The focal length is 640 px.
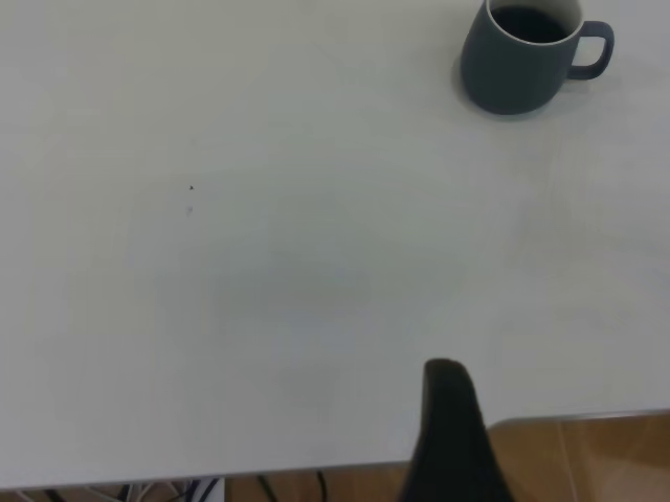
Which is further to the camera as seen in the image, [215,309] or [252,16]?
[252,16]

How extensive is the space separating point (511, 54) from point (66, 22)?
435 mm

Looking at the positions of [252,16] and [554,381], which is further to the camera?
[252,16]

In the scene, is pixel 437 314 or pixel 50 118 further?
pixel 50 118

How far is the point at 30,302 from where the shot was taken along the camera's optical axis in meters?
0.511

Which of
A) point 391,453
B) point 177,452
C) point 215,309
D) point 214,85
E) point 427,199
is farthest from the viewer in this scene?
point 214,85

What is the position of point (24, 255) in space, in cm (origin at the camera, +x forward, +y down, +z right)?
(53.0, -0.2, -26.0)

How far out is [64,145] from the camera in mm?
579

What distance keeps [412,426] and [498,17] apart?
0.541m

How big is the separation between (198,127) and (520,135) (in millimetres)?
296

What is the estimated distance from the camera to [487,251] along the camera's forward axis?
0.537 meters

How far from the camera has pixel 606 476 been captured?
5.341ft

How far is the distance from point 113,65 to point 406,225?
326 millimetres

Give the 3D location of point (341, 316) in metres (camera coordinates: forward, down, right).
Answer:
(0.509, 0.046, 0.000)

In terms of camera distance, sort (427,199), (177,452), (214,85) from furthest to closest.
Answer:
1. (214,85)
2. (427,199)
3. (177,452)

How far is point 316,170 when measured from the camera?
0.571 metres

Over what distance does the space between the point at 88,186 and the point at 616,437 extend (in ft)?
5.033

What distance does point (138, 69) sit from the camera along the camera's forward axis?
0.620 metres

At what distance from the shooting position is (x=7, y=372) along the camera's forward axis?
1.595 feet

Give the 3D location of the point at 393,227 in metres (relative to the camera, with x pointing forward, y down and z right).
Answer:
(0.547, -0.027, 0.043)

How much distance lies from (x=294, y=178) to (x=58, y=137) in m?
0.218

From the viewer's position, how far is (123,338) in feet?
1.637

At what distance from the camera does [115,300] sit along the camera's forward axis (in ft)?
1.683
